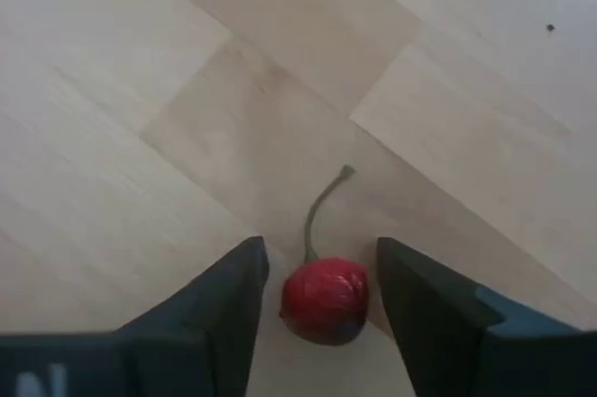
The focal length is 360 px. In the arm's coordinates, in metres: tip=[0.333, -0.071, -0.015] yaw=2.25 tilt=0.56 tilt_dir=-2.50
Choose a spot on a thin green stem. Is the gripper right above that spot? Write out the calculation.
Thin green stem: at (346, 171)
Going straight down, the gripper lands at: (331, 258)
Gap right in the picture ≈ 0.006 m
Gap up in the picture ≈ 0.028 m
Picture right, in the arm's axes = (cos(yaw), sin(yaw)) = (cos(2.25), sin(2.25)) = (-0.628, 0.778)
Picture up, in the arm's axes = (-sin(yaw), cos(yaw)) = (-0.778, -0.628)
Move = gap right · picture right + gap up · picture up = 0.006 · (-0.628, 0.778) + 0.028 · (-0.778, -0.628) = (-0.026, -0.013) m
Target = tip + move = (0.333, -0.071) + (-0.026, -0.013) = (0.307, -0.084) m
Length of the move = √((-0.026)² + (-0.013)²) = 0.029 m
Lined up (within 0.02 m)? 0.029 ≥ 0.02, so no
